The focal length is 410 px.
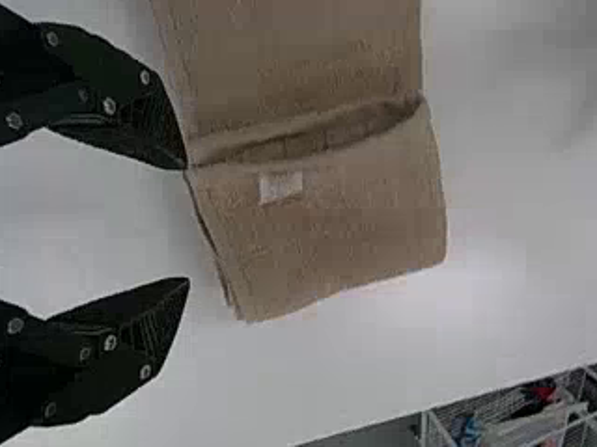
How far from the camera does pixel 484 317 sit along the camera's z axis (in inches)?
16.93

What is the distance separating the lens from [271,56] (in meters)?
0.273

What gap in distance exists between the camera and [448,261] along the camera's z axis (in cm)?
39.0

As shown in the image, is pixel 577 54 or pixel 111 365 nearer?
pixel 111 365

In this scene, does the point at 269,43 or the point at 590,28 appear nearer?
the point at 269,43

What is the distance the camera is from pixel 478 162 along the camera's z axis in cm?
35.8

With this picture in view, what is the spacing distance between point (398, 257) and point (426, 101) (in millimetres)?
126

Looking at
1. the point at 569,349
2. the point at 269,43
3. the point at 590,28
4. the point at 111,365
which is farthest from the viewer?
the point at 569,349

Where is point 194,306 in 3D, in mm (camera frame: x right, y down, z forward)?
(-85, 69, 342)

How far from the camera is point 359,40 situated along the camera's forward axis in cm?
28.3

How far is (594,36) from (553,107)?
2.65 inches

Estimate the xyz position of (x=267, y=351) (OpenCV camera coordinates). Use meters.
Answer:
(-0.028, 0.118, 0.376)

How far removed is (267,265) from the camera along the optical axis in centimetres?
30.5

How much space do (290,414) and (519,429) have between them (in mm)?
1751

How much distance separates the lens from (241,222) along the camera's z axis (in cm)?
29.1

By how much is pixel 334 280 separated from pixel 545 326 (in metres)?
0.311

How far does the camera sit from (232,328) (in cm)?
35.8

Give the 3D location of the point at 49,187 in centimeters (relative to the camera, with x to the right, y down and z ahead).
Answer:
(-16.6, -2.4, 28.3)

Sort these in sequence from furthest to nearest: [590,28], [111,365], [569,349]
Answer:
[569,349]
[590,28]
[111,365]

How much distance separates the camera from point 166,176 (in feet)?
0.983

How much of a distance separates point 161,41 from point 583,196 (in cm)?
42.1

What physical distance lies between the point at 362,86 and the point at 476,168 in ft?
0.466
